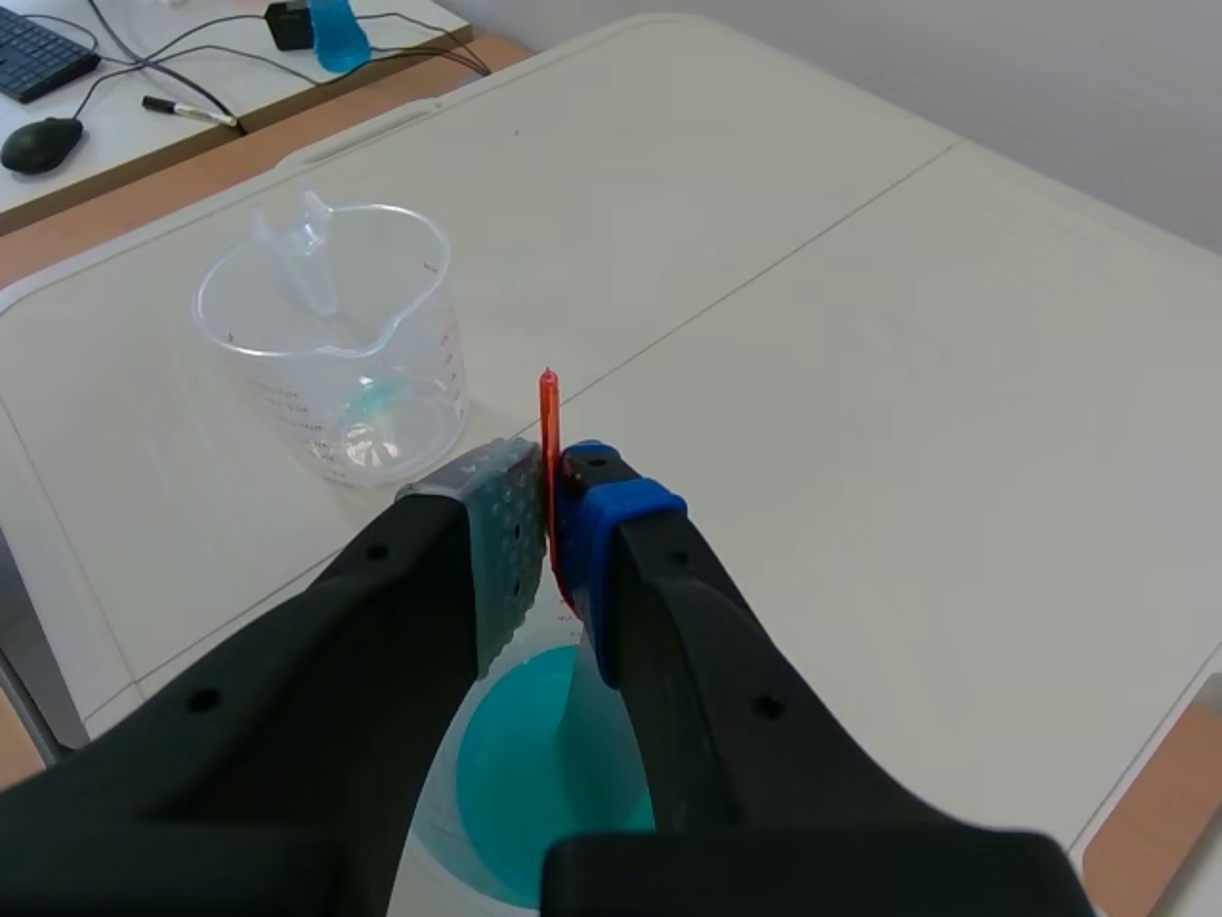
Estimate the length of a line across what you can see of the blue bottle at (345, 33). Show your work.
Real span ≈ 6.1 cm
Edges: (314, 37), (364, 32)
Span in pixels = √((364 − 314)² + (37 − 32)²) = 50 px
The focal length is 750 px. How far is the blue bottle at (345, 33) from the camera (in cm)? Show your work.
Distance from the camera = focal length × real span / span in pixels = 750 × 6.1 / 50 = 91.5 cm
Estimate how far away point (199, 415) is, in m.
0.35
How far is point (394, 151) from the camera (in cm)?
47.0
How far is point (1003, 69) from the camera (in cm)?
55.1
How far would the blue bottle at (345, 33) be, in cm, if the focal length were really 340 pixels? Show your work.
Distance from the camera = focal length × real span / span in pixels = 340 × 6.1 / 50 = 41.5 cm
